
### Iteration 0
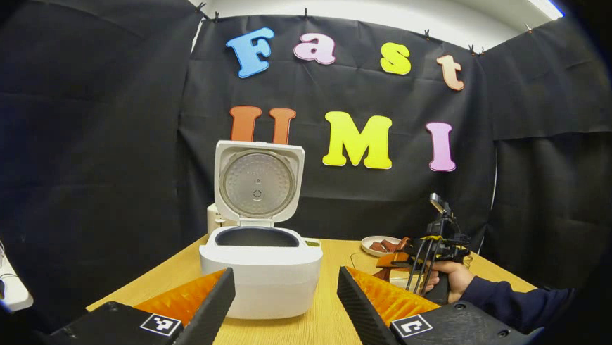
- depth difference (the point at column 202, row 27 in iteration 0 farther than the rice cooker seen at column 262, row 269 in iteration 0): 25.9 inches.

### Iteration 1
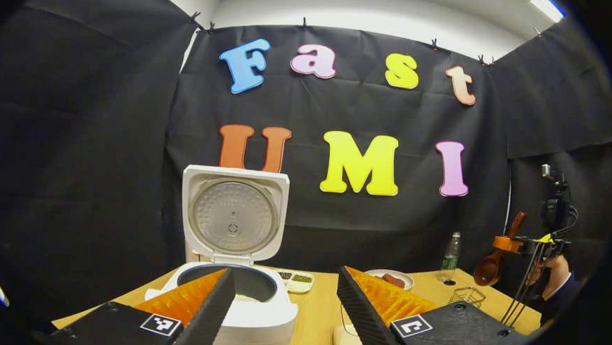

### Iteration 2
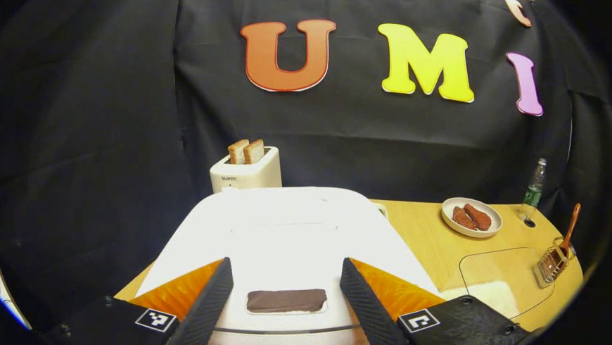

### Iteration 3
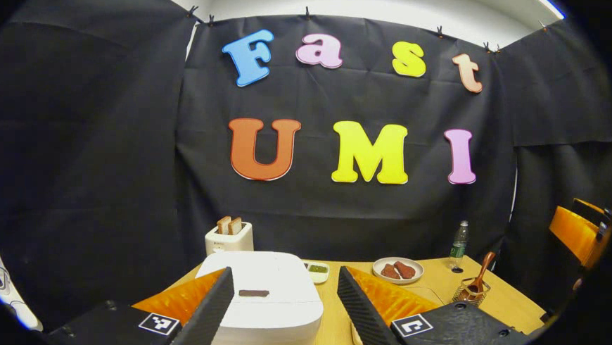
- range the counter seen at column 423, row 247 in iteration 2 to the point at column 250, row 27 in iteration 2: 34.7 inches.
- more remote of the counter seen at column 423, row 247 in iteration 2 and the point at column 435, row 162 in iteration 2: The point at column 435, row 162 in iteration 2.

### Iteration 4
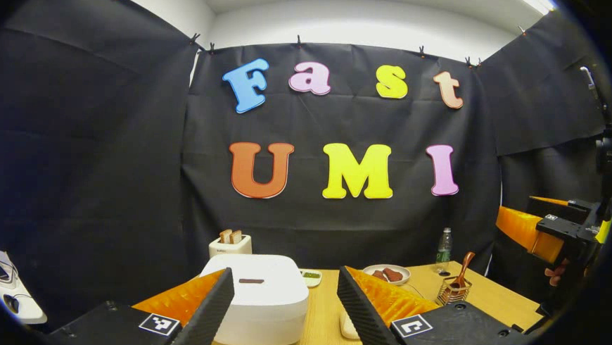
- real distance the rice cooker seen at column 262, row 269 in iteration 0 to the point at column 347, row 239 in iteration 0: 29.8 inches.
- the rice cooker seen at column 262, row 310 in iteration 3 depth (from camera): 10.6 inches.
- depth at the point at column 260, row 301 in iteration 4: 12.7 inches.
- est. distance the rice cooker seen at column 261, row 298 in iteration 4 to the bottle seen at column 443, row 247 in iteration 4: 29.1 inches.
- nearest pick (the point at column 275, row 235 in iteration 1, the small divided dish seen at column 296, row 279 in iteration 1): The point at column 275, row 235 in iteration 1.
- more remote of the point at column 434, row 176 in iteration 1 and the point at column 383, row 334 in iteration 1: The point at column 434, row 176 in iteration 1.
